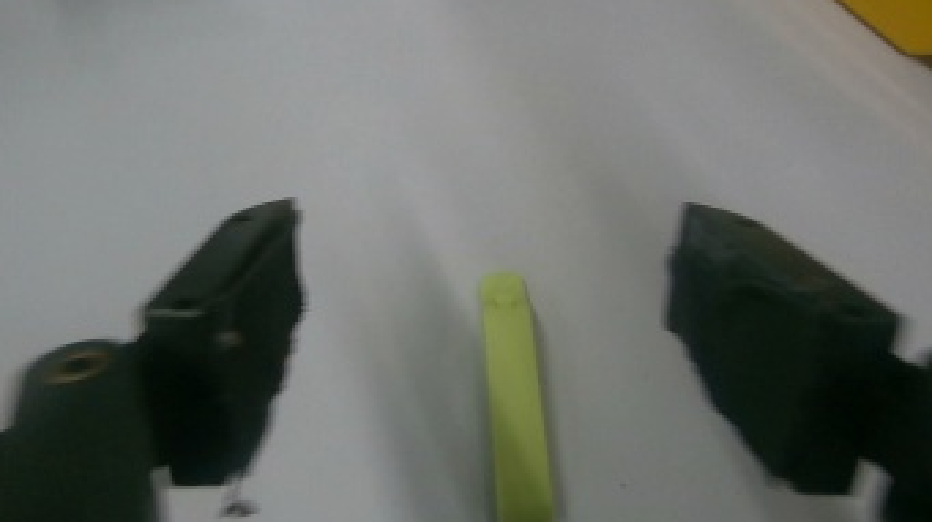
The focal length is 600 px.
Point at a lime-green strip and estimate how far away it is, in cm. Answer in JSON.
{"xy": [526, 490], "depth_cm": 14.3}
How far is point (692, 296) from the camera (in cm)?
9.2
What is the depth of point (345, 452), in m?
0.16
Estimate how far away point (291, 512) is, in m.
0.15
